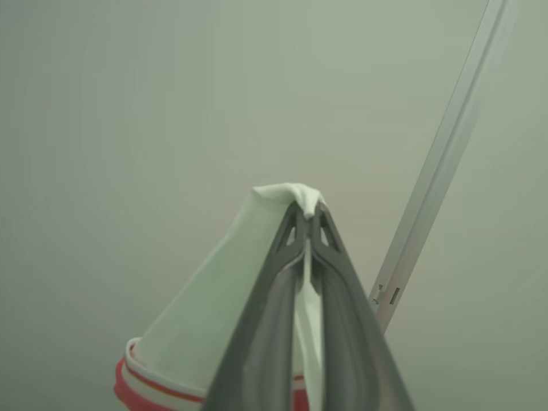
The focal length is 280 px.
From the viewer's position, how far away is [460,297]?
522 millimetres

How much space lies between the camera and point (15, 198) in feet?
1.30

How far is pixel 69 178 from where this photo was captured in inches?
15.68

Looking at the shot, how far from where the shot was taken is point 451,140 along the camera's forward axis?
17.50 inches

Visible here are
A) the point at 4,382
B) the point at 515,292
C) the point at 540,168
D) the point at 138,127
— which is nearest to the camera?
the point at 138,127

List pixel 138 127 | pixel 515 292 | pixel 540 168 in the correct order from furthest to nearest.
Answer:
pixel 515 292
pixel 540 168
pixel 138 127

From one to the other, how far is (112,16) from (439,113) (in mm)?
496

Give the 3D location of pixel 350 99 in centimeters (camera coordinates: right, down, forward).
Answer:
(11.6, -16.2, 40.9)

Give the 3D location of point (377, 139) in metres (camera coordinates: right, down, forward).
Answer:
(0.165, -0.106, 0.430)

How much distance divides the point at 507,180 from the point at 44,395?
878 mm

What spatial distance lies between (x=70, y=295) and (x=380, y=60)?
58.4 cm

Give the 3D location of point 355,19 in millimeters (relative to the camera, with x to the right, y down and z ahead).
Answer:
(118, -271, 383)

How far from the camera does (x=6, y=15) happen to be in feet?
1.12

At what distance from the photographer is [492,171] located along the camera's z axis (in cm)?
47.5

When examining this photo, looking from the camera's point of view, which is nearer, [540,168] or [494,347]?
[540,168]

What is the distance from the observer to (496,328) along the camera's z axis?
1.793 feet

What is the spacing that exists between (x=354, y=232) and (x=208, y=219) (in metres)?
0.24

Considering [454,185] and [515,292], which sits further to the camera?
[515,292]

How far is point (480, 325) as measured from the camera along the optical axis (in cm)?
54.0

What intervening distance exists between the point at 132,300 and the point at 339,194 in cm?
36.3

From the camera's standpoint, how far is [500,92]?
1.452 feet

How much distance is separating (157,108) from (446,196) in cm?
49.0

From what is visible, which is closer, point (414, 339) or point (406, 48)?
point (406, 48)
